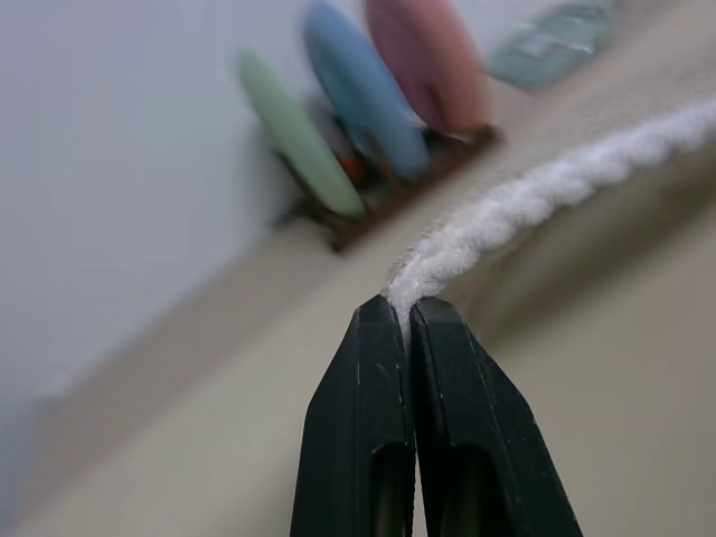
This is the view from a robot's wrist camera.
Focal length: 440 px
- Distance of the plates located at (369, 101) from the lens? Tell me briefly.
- Looks like 37 centimetres.
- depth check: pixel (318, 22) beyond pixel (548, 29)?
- No
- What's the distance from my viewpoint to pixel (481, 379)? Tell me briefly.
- Depth: 7 centimetres.
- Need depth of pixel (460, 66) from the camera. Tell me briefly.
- Roughly 37 centimetres.
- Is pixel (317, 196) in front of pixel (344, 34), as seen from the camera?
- No
